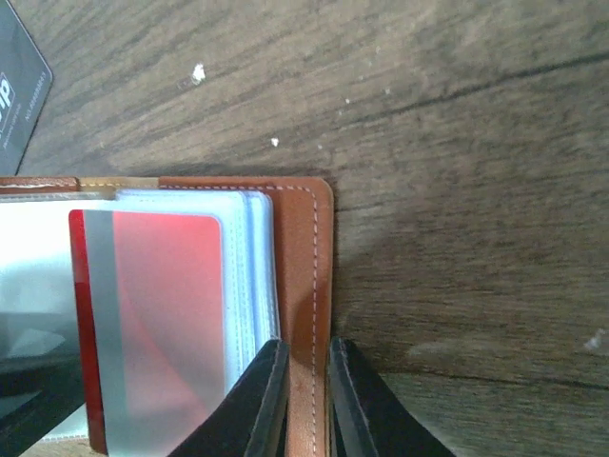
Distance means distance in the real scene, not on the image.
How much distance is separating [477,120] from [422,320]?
4.6 cm

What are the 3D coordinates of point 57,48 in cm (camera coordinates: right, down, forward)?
(-10.0, -7.3, 15.0)

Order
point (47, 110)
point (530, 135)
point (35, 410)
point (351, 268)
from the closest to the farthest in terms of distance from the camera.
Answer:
point (530, 135)
point (351, 268)
point (35, 410)
point (47, 110)

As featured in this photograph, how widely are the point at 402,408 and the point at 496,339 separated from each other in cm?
3.1

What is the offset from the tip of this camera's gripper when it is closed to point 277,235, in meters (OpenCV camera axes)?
(-0.008, -0.033, 0.003)

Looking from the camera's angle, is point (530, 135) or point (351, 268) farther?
point (351, 268)

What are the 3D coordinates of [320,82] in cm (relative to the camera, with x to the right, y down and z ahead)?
(0.4, -3.6, 9.2)

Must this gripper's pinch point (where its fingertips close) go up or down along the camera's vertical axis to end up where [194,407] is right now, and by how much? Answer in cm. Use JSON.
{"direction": "down", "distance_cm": 2.0}

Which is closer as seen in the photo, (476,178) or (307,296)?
(476,178)

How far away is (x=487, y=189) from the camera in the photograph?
0.076m

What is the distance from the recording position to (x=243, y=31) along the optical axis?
0.102m

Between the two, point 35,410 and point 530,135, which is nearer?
point 530,135

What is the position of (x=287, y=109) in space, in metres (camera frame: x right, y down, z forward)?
(-0.004, -0.031, 0.098)

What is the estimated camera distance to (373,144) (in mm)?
87

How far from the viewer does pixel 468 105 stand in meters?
0.075

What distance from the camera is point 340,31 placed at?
87 millimetres

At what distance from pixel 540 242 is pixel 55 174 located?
0.601 ft

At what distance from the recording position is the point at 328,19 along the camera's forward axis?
88mm

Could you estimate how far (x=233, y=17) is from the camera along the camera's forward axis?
0.103 metres

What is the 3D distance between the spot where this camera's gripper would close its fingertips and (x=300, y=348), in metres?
0.005

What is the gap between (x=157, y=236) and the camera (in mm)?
106

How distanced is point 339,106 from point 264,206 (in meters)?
0.031

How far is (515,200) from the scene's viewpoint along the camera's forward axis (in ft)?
0.241

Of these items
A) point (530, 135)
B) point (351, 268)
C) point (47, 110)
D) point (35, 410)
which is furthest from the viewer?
point (47, 110)

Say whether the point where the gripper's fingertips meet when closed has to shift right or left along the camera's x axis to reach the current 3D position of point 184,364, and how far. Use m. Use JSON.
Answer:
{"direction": "left", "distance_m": 0.037}

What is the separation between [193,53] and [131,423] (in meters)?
0.120
